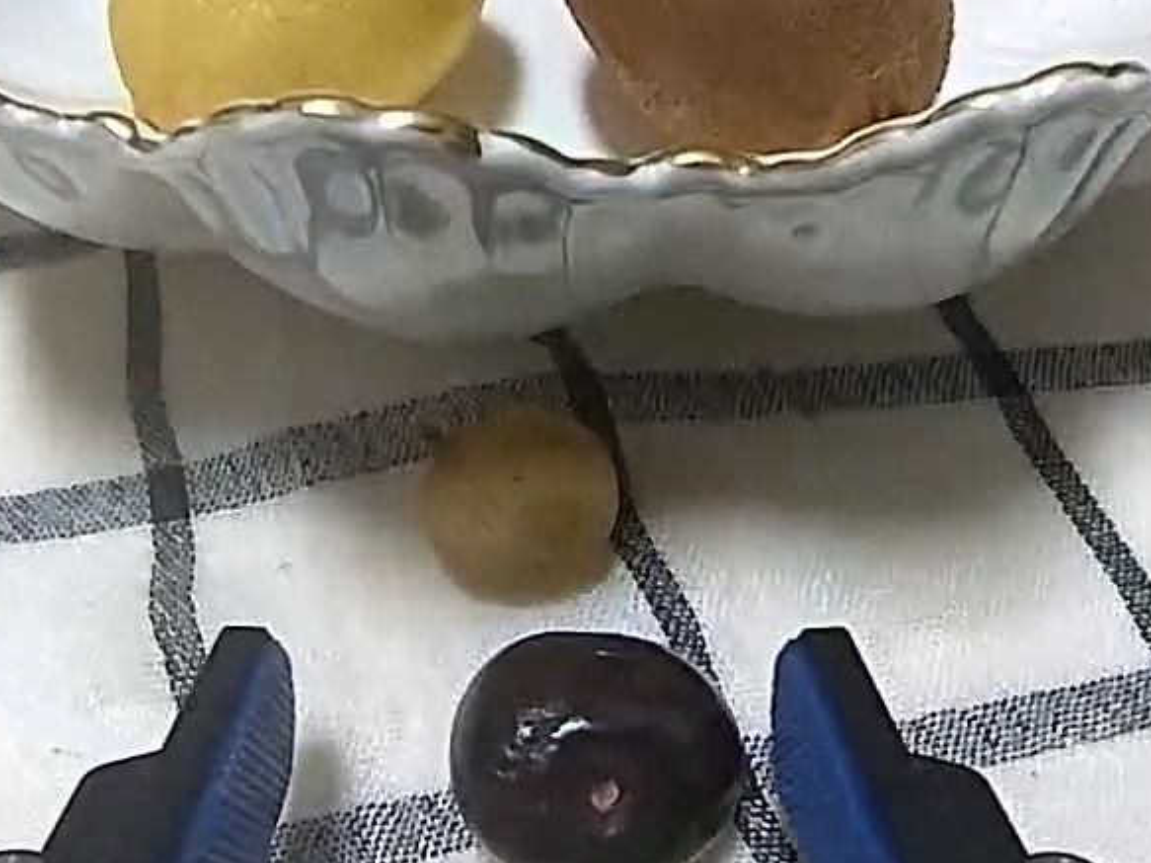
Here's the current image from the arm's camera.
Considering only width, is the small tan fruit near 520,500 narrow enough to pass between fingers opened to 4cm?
Yes

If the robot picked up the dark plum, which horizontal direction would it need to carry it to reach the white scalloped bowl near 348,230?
Left

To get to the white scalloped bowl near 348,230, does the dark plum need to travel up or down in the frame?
Up

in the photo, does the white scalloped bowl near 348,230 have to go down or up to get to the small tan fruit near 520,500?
Down

